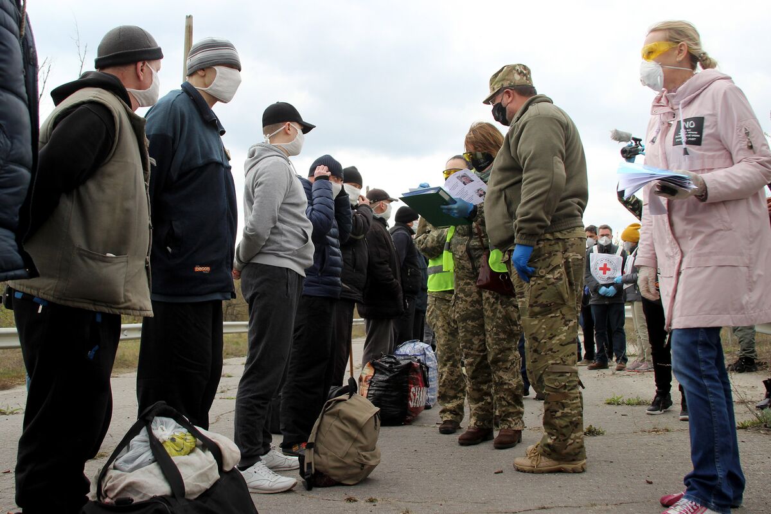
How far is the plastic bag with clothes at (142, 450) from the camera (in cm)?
263.1
